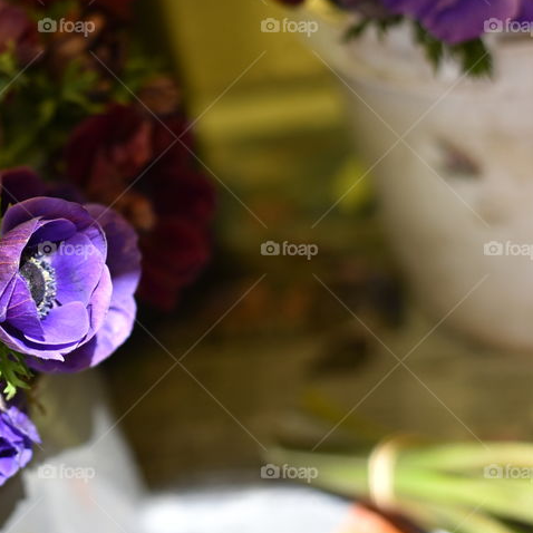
Q1. The length of the deep red flower at column 148, row 191 is what? Answer in cm. Return JSON.
A1. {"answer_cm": 7.1}

Q2. What distance is the deep red flower at column 148, row 191 from the camera at? Answer in cm. Return JSON.
A2. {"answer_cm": 55.9}

Q3. Give me the direct distance from the deep red flower at column 148, row 191 to the purple anemone flower at column 60, row 283. Answer in cm. Return JSON.
A3. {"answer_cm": 11.1}

